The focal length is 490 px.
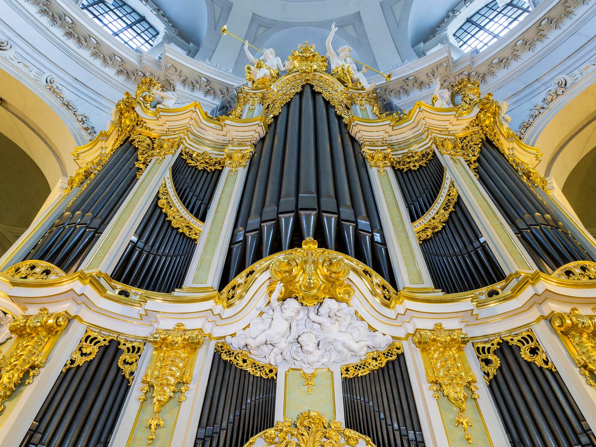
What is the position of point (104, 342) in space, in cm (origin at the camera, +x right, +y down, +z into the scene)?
(-159, 97, 404)

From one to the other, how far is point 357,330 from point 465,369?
0.91 meters

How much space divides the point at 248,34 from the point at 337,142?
8274 millimetres

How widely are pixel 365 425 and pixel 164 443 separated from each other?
56.2 inches

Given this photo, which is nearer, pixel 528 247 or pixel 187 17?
pixel 528 247

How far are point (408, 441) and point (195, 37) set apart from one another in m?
13.3

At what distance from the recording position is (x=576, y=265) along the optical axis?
4.41m

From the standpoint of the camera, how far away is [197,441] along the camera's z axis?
11.3 ft

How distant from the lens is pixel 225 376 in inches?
156

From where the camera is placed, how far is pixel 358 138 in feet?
26.4

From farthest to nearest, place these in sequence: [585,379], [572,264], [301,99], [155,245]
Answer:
[301,99] → [155,245] → [572,264] → [585,379]

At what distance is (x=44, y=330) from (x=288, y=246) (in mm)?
2320

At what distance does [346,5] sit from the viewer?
14.7m

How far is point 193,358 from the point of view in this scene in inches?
156

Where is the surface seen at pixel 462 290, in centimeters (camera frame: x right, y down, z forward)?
(166, 68, 490)

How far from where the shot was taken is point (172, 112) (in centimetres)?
770

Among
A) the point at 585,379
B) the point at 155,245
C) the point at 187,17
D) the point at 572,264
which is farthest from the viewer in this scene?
the point at 187,17

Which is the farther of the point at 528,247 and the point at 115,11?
the point at 115,11

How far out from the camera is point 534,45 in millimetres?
10461

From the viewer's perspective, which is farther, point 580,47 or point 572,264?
point 580,47

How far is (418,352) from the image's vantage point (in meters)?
3.98

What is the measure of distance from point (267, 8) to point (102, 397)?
44.7 ft

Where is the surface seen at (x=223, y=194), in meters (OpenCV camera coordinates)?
(-0.96, -0.37, 6.28)
